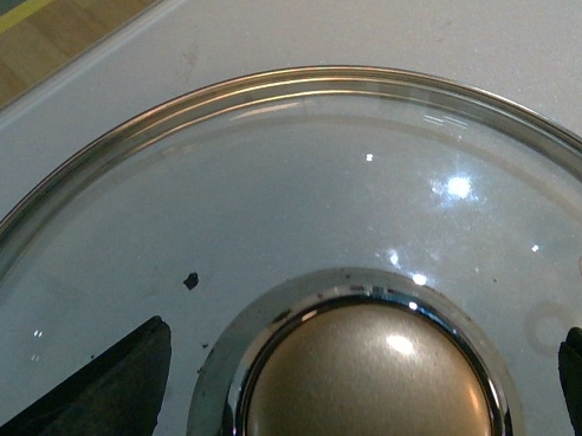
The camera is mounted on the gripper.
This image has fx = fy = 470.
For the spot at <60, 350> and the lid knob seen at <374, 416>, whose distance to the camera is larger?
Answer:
The spot at <60, 350>.
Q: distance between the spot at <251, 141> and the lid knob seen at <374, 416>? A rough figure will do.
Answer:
About 117 millimeters.
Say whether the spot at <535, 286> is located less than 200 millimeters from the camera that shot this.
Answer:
Yes.
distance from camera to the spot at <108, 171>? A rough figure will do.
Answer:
About 168 millimeters.
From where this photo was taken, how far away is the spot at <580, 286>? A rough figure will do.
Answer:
About 140 millimeters.
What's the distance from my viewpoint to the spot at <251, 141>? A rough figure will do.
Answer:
About 172 millimeters.
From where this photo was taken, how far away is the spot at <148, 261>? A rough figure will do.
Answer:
About 153 millimeters.
